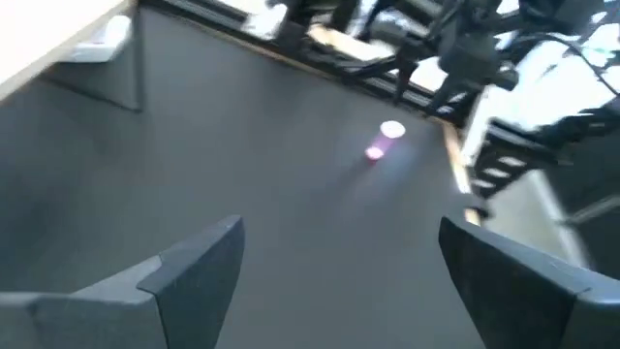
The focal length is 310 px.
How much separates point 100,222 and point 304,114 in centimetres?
31.0

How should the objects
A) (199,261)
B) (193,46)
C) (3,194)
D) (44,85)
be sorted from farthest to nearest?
(193,46) > (44,85) > (3,194) > (199,261)

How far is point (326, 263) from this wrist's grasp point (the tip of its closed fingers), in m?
0.26

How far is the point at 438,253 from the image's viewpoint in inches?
16.73

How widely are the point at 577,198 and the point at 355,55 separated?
7.205 feet

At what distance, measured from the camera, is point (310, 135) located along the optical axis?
18.61 inches

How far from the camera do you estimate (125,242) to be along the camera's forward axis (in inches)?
11.60

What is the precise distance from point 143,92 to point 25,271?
0.800 ft

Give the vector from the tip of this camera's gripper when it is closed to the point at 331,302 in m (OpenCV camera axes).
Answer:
(0.010, 0.114, 0.222)

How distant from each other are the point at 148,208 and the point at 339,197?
22.8 centimetres

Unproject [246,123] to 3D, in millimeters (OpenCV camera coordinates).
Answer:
(-92, -76, 440)

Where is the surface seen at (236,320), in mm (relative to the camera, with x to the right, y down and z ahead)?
(-70, 132, 290)

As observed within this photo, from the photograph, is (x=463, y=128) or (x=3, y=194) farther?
(x=463, y=128)

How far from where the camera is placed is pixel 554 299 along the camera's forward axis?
0.06m

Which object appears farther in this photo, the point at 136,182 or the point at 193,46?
the point at 193,46

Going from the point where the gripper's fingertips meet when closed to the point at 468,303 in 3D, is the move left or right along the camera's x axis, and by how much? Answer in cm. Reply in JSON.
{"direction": "right", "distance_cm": 3.5}

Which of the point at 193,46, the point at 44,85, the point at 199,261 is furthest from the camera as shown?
the point at 193,46

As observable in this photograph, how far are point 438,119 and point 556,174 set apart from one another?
6.965 ft

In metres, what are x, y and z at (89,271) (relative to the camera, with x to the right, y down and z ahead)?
(-0.195, 0.082, 0.271)

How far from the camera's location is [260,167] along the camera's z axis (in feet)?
1.33

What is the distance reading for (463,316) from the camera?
1.243 ft

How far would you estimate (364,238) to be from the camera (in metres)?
0.40

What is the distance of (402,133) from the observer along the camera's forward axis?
0.56 meters

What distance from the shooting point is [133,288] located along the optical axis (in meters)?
0.06

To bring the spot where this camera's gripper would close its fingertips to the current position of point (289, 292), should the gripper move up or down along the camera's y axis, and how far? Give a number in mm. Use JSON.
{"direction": "down", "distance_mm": 99}

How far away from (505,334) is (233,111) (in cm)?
42.3

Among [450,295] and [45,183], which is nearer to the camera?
[45,183]
